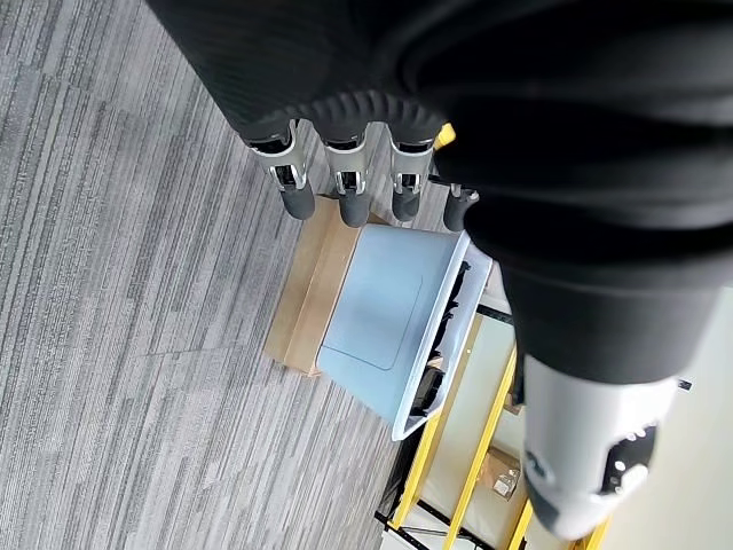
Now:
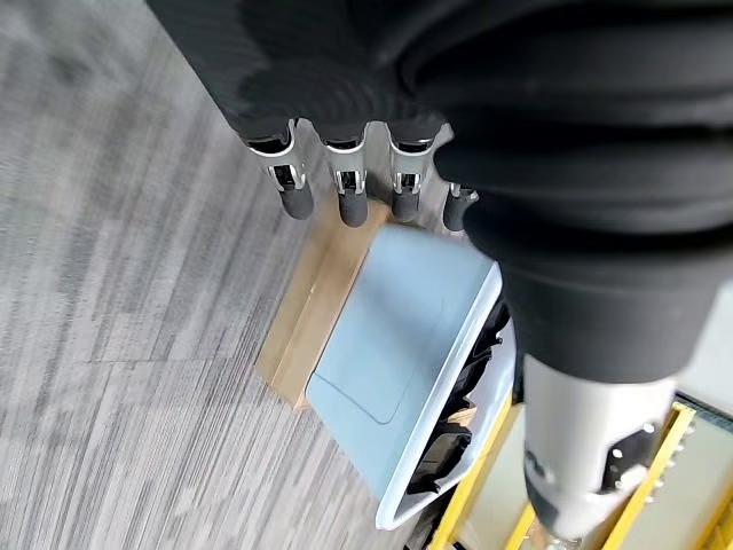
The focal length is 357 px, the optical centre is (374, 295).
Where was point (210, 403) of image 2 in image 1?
[231, 385]
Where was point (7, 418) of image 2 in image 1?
[86, 408]
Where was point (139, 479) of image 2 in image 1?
[178, 456]
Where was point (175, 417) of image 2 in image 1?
[206, 399]
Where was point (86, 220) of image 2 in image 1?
[148, 238]
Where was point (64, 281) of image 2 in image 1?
[132, 288]
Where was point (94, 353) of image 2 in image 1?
[151, 347]
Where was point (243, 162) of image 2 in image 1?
[255, 184]
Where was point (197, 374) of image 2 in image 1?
[222, 360]
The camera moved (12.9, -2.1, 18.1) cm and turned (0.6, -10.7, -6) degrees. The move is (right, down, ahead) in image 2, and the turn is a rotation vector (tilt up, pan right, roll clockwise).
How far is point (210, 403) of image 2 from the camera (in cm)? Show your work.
Same point in image 1: (231, 385)
Lens distortion: small
Corrected for the turn = (231, 385) rotated by (-0.6, 10.7, 6) degrees = (295, 373)
Parallax in x = 295 - 210 = 85 px
Pixels from centre = 295 - 374 = -79 px
Depth = (focal length · move right - pixels from centre · move ahead) / parallax = (357 · 12.9 - (-79) · 18.1) / 85 = (4605.3 - (-1429.9)) / 85 = 6035.2 / 85 = 71.0 cm
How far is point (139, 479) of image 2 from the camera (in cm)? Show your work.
Same point in image 1: (178, 456)
Lens distortion: small
Corrected for the turn = (178, 456) rotated by (-0.6, 10.7, 6) degrees = (243, 431)
Parallax in x = 243 - 139 = 104 px
Pixels from centre = 243 - 374 = -131 px
Depth = (focal length · move right - pixels from centre · move ahead) / parallax = (357 · 12.9 - (-131) · 18.1) / 104 = (4605.3 - (-2371.1)) / 104 = 6976.4 / 104 = 67.1 cm
